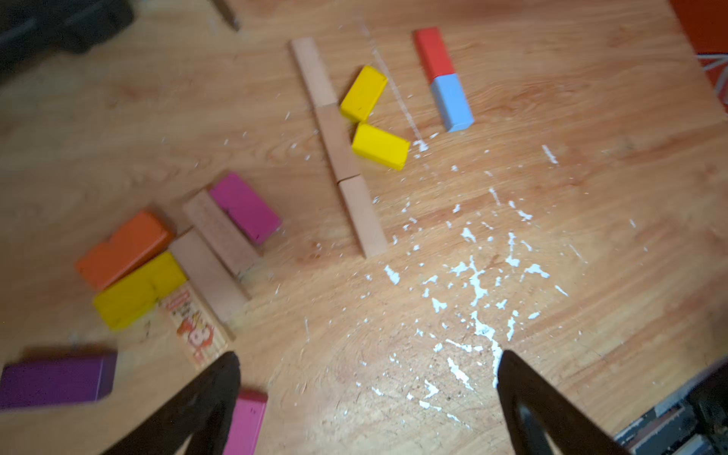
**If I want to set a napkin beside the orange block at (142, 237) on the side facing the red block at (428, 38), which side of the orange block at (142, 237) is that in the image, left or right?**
Right

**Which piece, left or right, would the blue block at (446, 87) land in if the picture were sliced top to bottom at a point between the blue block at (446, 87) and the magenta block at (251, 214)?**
Right

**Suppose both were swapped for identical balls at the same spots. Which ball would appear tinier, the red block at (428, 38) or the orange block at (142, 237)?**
The red block

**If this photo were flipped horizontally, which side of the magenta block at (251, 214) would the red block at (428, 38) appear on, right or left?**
Left

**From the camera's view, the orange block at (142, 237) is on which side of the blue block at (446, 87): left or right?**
Left

